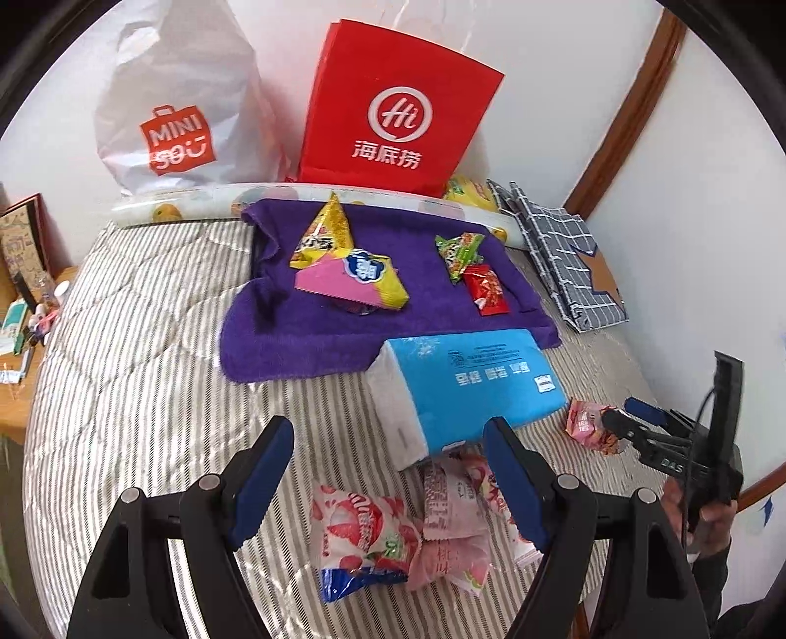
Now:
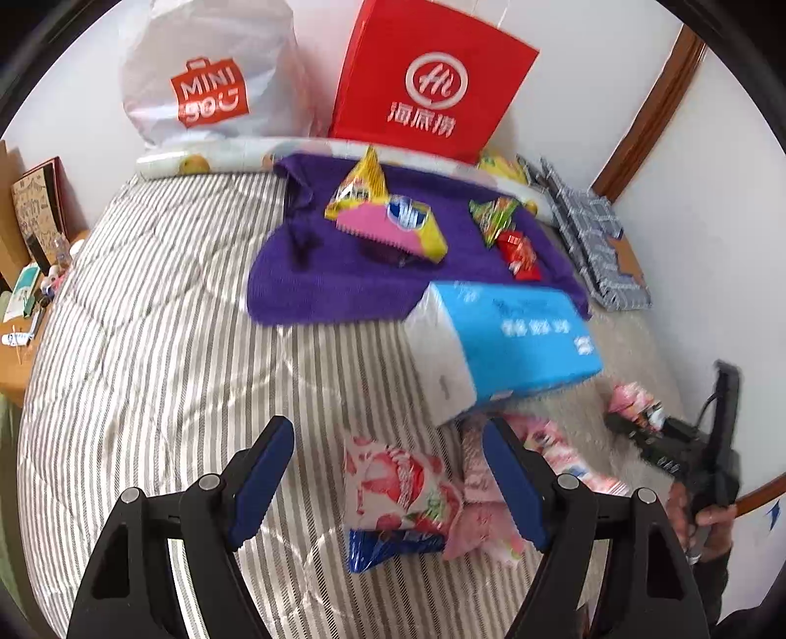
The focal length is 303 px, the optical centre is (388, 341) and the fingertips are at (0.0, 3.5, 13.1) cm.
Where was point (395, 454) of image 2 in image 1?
[357, 501]
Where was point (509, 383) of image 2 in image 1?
[462, 433]
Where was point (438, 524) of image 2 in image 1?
[397, 562]
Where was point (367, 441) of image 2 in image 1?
[333, 489]
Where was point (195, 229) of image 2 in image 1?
[170, 283]
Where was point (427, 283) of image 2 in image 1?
[383, 340]
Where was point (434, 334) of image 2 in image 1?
[391, 388]
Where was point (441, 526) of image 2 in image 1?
[400, 564]
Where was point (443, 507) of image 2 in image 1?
[401, 548]
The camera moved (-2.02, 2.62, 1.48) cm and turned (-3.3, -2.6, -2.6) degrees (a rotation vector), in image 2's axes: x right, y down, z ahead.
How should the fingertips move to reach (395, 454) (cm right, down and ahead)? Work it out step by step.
In image 1: (357, 501)
Lens distortion: too large to triangulate
Estimated depth ≈ 16.1 cm
Right of the camera ≈ 0.4 cm
Down from the camera ≈ 6.3 cm
Offset = (right, down, depth) - fingertips = (0.4, 6.3, 16.1) - (0.0, 3.5, 13.1) = (0.4, 2.8, 3.0) cm
If I closed now, would that point be between the fingertips? no
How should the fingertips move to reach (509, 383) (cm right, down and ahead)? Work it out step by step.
In image 1: (462, 433)
Lens distortion: too large to triangulate
Estimated depth ≈ 17.4 cm
Right of the camera ≈ 7.4 cm
Down from the camera ≈ 2.6 cm
Offset = (right, down, depth) - fingertips = (7.4, 2.6, 17.4) - (0.0, 3.5, 13.1) = (7.4, -0.9, 4.3) cm
If I closed now, would that point be between the fingertips? no
